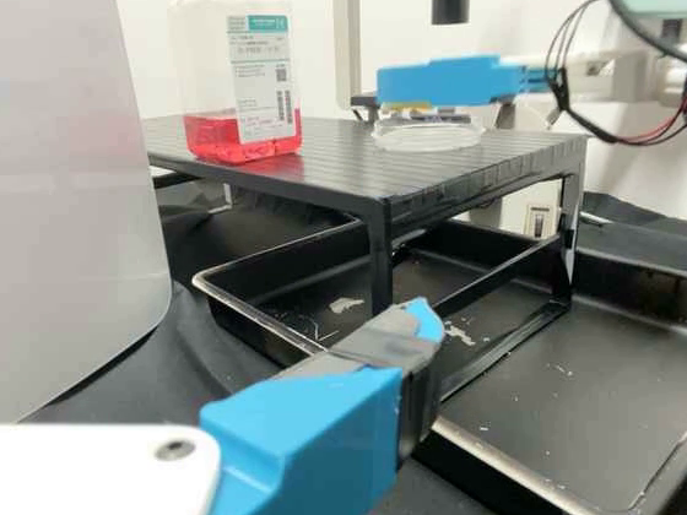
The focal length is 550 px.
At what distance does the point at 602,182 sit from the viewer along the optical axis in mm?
739

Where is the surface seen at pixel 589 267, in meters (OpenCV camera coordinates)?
(0.210, 0.009, 0.474)

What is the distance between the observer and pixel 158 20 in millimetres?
1067

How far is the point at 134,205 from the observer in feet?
1.383

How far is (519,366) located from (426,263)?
0.679 feet

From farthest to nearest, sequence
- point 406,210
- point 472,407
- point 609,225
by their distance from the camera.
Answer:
point 609,225 → point 472,407 → point 406,210

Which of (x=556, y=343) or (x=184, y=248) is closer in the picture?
(x=556, y=343)

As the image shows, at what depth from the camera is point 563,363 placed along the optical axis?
0.398m

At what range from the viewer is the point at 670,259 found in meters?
0.559

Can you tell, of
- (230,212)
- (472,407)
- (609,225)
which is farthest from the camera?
(230,212)

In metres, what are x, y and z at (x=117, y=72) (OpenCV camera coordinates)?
(-0.162, -0.132, 0.395)

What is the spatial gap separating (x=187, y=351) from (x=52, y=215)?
5.32 inches

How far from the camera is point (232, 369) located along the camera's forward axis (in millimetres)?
397

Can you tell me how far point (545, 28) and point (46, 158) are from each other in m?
0.660

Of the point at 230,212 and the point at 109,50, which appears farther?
the point at 230,212

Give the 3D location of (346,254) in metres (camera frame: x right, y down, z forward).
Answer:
(0.003, -0.003, 0.582)

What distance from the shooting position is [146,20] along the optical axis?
105.7cm

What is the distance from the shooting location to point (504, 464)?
9.90 inches

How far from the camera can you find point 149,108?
111.5cm

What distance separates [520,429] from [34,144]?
0.345m

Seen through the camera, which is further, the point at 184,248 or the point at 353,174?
the point at 184,248

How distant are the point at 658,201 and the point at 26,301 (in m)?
0.694

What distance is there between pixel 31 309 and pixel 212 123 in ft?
0.569
